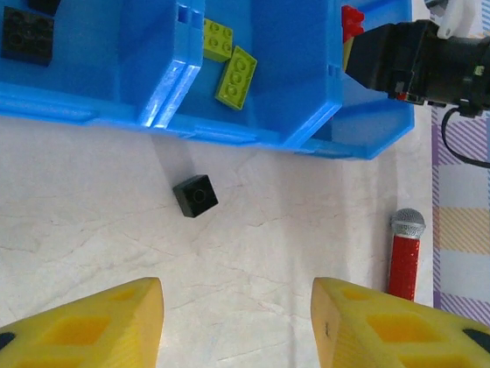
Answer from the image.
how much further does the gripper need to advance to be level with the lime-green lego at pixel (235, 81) Approximately 311 millimeters
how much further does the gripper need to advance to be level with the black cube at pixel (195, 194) Approximately 215 millimeters
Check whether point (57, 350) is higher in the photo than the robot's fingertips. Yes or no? No
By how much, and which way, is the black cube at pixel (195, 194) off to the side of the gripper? Left by 37 millimeters
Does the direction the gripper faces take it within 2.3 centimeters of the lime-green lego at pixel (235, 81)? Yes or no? Yes
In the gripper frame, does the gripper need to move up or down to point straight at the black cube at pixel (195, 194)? Down
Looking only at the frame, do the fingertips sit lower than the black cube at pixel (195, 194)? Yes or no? Yes
